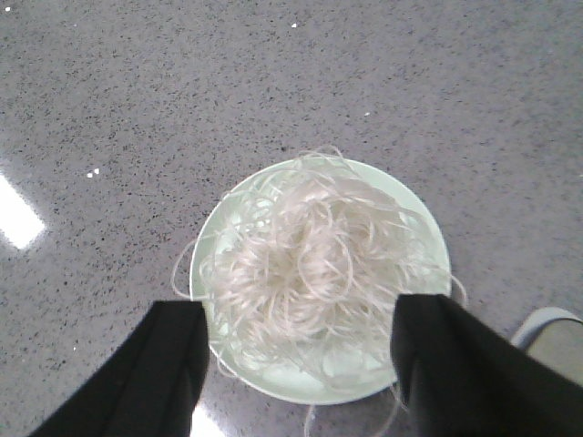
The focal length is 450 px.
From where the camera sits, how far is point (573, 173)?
0.364m

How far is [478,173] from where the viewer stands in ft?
1.211

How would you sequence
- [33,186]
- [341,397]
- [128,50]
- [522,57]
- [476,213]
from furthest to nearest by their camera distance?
[128,50]
[522,57]
[33,186]
[476,213]
[341,397]

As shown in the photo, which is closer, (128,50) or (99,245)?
(99,245)

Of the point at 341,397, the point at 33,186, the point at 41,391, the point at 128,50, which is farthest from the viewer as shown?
the point at 128,50

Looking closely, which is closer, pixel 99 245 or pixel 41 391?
pixel 41 391

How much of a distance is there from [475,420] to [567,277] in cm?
30.8

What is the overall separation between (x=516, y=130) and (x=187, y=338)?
375 mm

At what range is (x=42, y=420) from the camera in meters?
0.308

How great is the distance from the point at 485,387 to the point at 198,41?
1.460ft

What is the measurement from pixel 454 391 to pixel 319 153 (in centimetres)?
31.6

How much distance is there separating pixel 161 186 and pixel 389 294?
0.213 metres

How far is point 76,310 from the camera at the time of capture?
33.9cm

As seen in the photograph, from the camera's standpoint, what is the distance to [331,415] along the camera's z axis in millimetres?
298

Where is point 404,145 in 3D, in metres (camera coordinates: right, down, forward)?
(0.100, -0.054, 0.386)

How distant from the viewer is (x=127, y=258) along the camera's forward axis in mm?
356

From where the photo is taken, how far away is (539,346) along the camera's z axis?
27.4cm

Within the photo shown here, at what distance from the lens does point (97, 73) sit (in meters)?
0.446

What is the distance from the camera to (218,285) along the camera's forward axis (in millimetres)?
306

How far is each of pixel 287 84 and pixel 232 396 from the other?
27.4cm

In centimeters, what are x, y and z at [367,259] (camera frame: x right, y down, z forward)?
(4.9, 3.2, 27.8)

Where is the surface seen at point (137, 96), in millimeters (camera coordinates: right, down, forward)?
(-144, -106, 429)
